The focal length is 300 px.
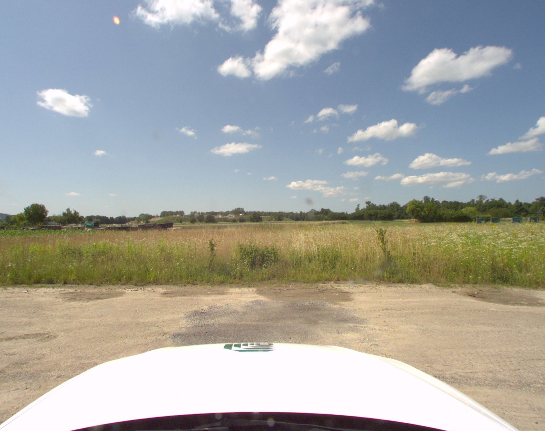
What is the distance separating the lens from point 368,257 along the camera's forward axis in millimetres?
9019

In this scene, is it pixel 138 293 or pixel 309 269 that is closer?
pixel 138 293

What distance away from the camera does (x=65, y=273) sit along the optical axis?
8097mm

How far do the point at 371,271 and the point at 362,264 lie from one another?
0.45m

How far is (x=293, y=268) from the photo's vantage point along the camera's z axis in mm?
8700

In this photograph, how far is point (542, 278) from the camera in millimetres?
7741

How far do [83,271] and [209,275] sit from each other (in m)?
3.72

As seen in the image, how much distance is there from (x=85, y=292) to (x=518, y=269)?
10820mm

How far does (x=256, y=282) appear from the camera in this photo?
7936 millimetres

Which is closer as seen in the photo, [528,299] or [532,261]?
[528,299]

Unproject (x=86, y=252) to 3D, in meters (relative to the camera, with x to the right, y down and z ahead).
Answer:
(-6.10, 1.18, 9.30)

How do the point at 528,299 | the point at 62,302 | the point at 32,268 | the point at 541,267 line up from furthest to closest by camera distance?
1. the point at 32,268
2. the point at 541,267
3. the point at 528,299
4. the point at 62,302

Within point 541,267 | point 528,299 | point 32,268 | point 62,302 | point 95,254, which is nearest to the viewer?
point 62,302

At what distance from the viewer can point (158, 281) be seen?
7.95 meters

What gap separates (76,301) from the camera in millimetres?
6172

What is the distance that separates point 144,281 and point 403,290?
6449mm

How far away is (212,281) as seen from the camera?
7926 millimetres

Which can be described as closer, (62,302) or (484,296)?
(62,302)

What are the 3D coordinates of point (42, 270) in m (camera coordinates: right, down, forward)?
(-6.73, 1.56, 8.14)

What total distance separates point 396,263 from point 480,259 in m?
2.28

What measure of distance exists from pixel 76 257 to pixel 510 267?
12066 mm

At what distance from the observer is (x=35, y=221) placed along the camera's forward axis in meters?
73.7

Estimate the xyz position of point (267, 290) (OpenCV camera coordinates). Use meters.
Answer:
(-0.15, 1.78, 7.22)
